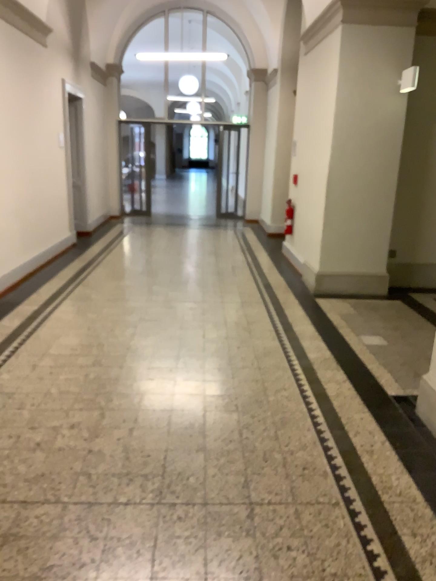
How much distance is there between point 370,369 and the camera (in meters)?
3.55

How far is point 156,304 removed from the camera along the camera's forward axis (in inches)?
194

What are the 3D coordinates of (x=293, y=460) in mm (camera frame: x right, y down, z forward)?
(390, 908, 2502)

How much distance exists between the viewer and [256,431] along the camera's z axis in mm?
2764

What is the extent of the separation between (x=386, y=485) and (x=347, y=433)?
45cm

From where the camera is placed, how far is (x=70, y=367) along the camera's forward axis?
3.47 m

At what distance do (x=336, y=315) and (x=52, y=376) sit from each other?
2.74 m

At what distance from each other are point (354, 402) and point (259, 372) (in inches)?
27.8

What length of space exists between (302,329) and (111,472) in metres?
2.42

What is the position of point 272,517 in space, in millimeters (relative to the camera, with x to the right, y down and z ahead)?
(239, 1009, 2104)

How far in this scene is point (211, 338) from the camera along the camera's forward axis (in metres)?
4.11

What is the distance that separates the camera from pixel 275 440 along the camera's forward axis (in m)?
2.68

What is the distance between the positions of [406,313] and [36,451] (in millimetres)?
3813

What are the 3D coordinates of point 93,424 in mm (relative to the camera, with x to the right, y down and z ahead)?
(-705, 798, 2768)

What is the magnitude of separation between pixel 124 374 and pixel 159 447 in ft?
3.01

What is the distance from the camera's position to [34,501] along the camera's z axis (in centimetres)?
216

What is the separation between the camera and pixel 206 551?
6.29 feet

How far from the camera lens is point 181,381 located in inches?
131
